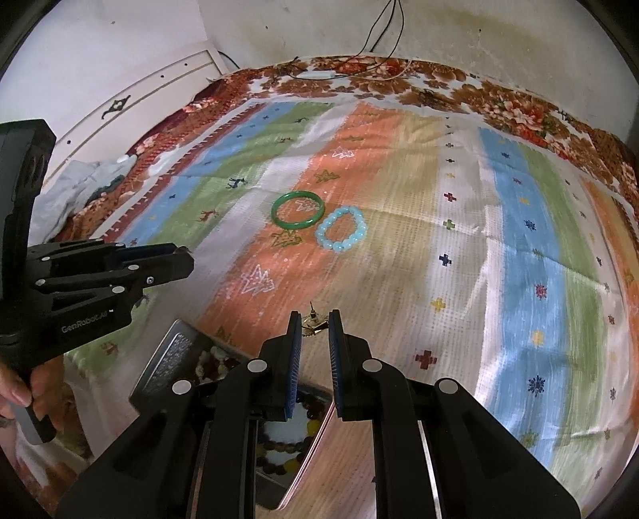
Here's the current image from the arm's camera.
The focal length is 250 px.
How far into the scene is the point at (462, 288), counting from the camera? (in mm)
About 229 millimetres.
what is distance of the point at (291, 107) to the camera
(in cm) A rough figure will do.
About 59 centimetres.
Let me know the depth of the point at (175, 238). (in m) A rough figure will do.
About 0.33 metres.
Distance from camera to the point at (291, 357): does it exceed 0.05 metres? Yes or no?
Yes.
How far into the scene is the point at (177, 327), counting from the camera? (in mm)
About 172 millimetres.
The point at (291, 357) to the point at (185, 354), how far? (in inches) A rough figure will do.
About 6 inches.
